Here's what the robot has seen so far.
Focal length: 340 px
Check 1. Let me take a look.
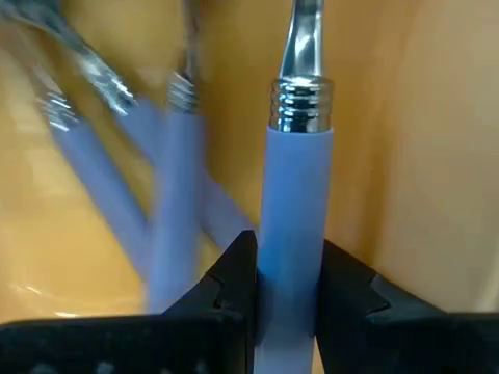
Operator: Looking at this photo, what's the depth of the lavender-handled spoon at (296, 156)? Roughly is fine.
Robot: The distance between the lens and the lavender-handled spoon at (296, 156) is 3 in.
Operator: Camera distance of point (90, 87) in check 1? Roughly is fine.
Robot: The camera is separated from point (90, 87) in check 1 by 4 in.
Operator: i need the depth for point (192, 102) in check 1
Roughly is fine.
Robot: Seen from the camera, point (192, 102) in check 1 lies at a depth of 4 in.
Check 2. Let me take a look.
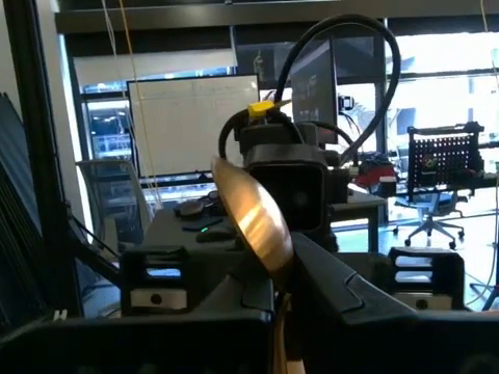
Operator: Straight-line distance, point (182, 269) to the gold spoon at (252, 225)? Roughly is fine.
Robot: Straight-line distance, point (182, 269) to the gold spoon at (252, 225): 4 in.
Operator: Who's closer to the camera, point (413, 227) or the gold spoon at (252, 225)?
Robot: When point (413, 227) and the gold spoon at (252, 225) are compared by distance to the camera, the closer is the gold spoon at (252, 225).
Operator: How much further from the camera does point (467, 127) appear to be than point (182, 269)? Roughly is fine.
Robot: Along the optical axis, point (467, 127) is offset behind point (182, 269) by 77 in.
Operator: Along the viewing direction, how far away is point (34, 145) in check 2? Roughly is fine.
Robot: The depth of point (34, 145) in check 2 is 21 in.
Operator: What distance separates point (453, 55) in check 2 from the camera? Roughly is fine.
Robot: The distance from the camera to point (453, 55) in check 2 comes out to 136 in.
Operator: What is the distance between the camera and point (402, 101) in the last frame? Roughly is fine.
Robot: Point (402, 101) in the last frame has a depth from the camera of 137 in.
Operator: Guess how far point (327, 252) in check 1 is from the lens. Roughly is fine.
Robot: The range from the camera to point (327, 252) in check 1 is 3 in.
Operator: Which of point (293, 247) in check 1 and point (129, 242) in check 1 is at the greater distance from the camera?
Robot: Between point (293, 247) in check 1 and point (129, 242) in check 1, the greater distance from the camera belongs to point (129, 242) in check 1.
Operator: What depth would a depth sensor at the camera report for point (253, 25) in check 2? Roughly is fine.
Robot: Point (253, 25) in check 2 is at a depth of 131 in.
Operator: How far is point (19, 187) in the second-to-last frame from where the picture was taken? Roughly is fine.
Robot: Point (19, 187) in the second-to-last frame appears at a camera distance of 5 in.
